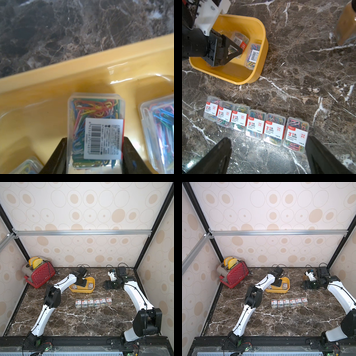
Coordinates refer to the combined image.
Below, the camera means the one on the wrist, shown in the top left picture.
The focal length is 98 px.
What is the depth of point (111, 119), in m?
0.081
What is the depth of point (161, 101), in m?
0.092
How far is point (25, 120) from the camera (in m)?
0.104
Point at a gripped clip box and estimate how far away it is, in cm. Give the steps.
Location: (95, 120)
Edges: (67, 133), (123, 133)
Span in the image = 123 - 67 = 56 px
Real span ~ 4.6 cm
Distance = focal length * real span / span in the image = 98 * 4.6 / 56 = 8.0 cm
